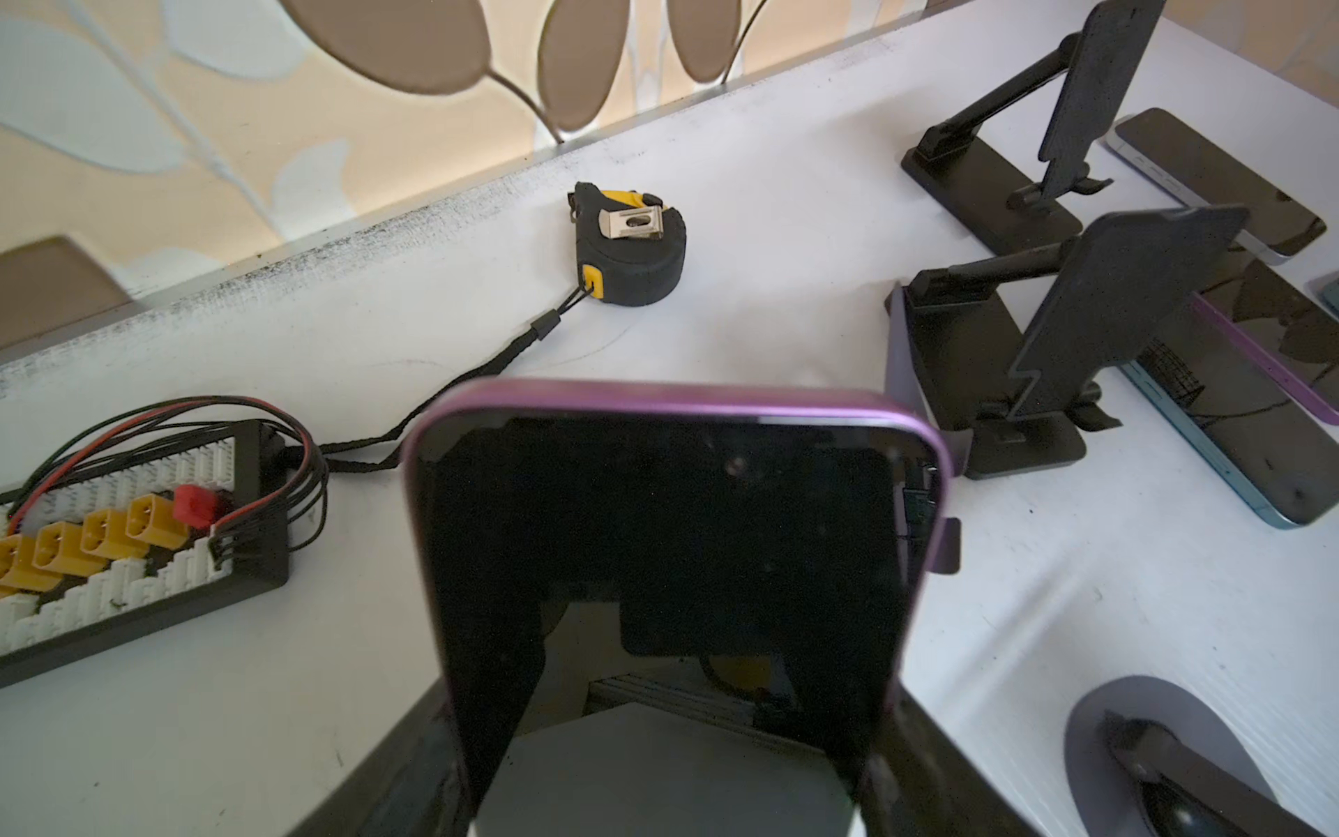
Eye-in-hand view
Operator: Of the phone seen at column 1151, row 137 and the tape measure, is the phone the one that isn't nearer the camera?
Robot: yes
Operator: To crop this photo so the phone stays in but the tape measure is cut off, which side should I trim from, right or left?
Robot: left
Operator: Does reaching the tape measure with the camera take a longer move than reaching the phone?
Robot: no
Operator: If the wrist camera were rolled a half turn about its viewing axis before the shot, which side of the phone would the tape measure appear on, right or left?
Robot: right
